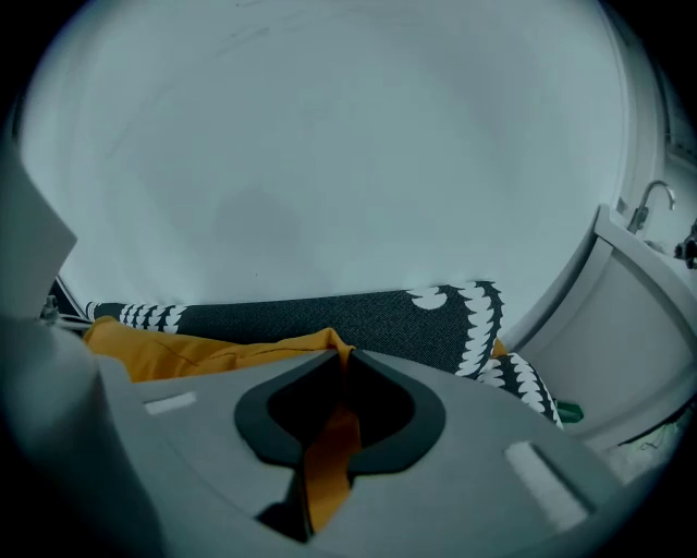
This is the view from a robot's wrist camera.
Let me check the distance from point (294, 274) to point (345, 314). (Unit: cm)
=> 8.4
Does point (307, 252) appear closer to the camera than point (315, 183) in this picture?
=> no
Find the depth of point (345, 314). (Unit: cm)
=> 20.4
